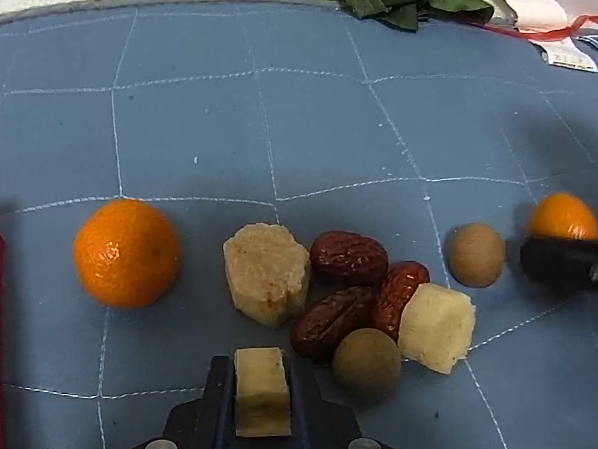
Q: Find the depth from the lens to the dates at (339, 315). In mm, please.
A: 130 mm
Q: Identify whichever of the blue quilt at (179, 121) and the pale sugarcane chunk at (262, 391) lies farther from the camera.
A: the blue quilt
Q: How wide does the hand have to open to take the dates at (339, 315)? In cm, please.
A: 1.5 cm
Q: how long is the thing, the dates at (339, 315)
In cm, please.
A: 3.4 cm
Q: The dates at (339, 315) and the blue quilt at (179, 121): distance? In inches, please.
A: 4.3 in
